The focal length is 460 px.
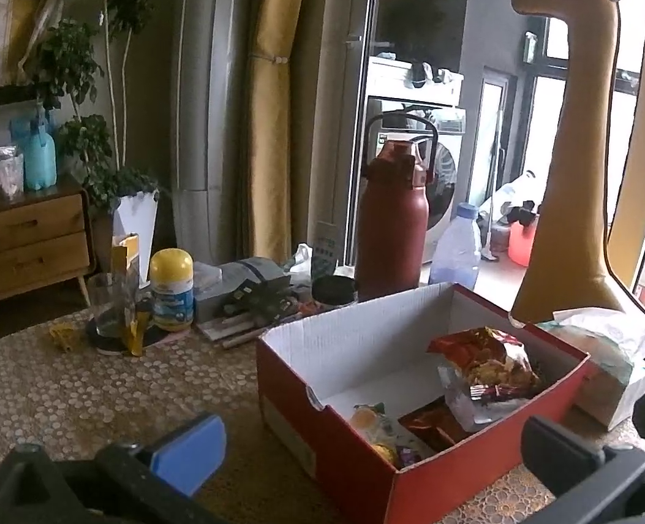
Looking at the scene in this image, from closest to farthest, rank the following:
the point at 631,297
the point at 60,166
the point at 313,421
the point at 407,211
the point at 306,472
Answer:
the point at 313,421 < the point at 306,472 < the point at 407,211 < the point at 631,297 < the point at 60,166

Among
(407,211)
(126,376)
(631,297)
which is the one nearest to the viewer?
(126,376)

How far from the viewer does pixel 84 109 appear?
155.0cm

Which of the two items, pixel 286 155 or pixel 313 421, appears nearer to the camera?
pixel 313 421

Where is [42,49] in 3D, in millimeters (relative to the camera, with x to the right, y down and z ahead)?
(-1010, -773, 1273)

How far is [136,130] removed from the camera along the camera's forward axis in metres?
1.687

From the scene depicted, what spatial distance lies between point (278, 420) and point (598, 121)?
798 millimetres

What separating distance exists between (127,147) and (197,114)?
1.074 ft

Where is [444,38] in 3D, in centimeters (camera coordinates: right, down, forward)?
(58.6, -116.2, 209.2)

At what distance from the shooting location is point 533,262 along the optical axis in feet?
2.962

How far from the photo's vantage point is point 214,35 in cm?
151.3

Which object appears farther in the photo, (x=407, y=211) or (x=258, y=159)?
(x=258, y=159)

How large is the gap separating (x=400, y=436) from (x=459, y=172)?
2149 mm

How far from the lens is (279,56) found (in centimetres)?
159.0

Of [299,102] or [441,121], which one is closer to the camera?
[299,102]

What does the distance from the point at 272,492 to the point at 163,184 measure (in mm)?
1666

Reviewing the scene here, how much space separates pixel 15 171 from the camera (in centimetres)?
135.0

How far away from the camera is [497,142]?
251.3 centimetres

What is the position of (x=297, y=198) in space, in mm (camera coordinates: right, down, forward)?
(-101, -251, 1789)

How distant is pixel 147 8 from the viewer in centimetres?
145.3

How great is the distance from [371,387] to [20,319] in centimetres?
153.8

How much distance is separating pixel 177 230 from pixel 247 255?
0.324 m

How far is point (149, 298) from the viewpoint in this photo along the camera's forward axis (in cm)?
62.3
